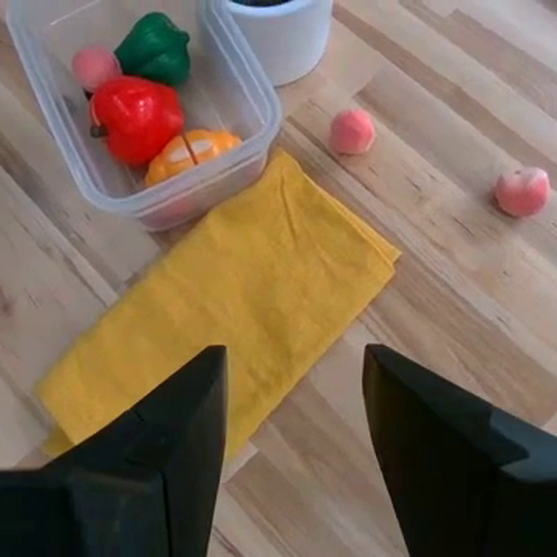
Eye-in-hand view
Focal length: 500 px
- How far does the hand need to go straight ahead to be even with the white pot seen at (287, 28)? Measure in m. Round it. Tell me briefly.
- 0.26 meters from the fingertips.
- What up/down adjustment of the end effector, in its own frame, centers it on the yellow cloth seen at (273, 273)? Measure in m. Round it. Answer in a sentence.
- It's 0.06 meters down in the gripper's frame.
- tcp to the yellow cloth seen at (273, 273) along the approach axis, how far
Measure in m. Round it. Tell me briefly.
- Approx. 0.22 meters.
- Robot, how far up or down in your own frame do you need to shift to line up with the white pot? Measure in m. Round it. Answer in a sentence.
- You need 0.09 meters up.
